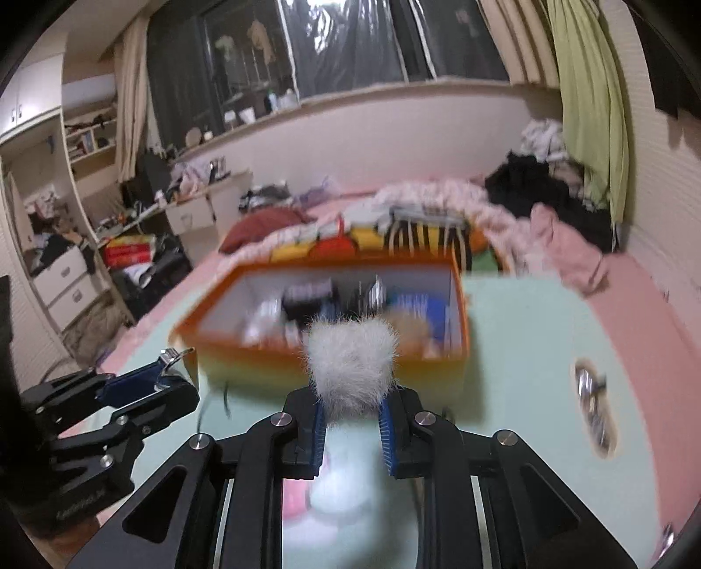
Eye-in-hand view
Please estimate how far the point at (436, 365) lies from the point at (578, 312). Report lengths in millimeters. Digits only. 215
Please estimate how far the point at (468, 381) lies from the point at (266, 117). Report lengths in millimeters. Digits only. 1632
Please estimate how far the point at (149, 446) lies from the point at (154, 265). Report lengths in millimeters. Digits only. 1624
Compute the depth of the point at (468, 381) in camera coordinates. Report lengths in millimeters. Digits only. 197
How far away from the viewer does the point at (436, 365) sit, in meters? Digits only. 0.152
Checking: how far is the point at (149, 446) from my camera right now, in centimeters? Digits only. 17.9
